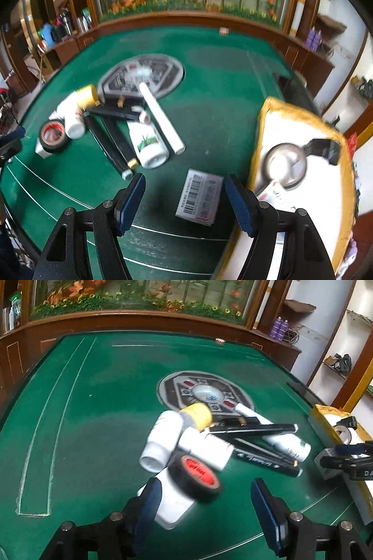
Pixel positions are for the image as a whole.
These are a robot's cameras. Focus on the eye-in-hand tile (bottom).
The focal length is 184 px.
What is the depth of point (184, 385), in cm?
35.1
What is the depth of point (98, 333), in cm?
48.5
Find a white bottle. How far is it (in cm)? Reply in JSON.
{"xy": [172, 503], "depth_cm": 14.9}
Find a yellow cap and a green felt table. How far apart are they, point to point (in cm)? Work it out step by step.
Yellow cap: pixel (197, 415), depth ≈ 23.3 cm
Green felt table: pixel (83, 420), depth ≈ 21.8 cm
Offset in the image plane ≈ 16.3 cm
Depth offset = 23.3 − 21.8 = 1.5 cm
Total distance = √(offset in the image plane² + depth offset²) = √(16.3² + 1.5²) = 16.4 cm
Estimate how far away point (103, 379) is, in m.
0.300
